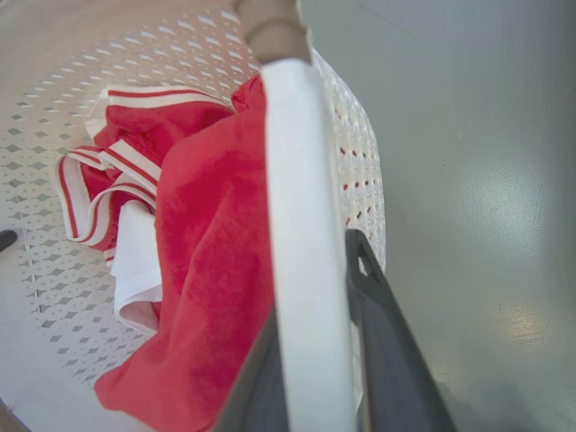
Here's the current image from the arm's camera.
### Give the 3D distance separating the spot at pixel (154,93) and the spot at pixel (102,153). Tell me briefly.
Approximately 5.6 centimeters.

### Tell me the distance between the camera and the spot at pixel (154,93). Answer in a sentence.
The depth is 19.9 centimeters.

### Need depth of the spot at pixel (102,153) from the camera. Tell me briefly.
Maybe 21.2 centimeters.

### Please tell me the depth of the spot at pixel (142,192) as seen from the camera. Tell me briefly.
Maybe 22.5 centimeters.

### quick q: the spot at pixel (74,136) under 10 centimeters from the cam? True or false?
false

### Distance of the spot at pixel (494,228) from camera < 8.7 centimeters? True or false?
false

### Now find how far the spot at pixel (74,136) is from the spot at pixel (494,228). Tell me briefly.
Roughly 31.4 centimeters in a straight line.

